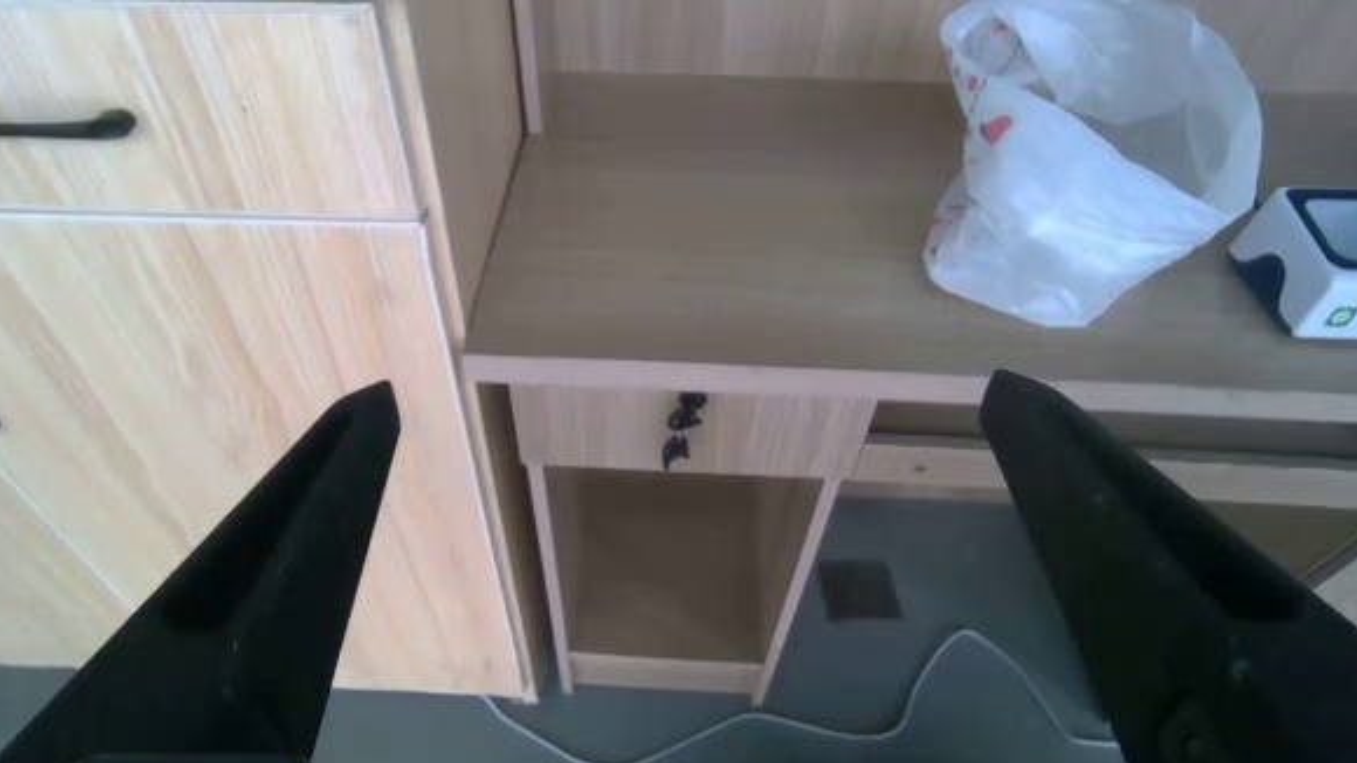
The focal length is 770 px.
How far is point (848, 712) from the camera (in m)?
1.08
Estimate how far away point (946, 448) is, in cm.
64.2
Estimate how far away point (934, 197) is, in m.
0.70
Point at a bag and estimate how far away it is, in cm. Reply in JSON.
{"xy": [1107, 92], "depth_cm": 68.0}
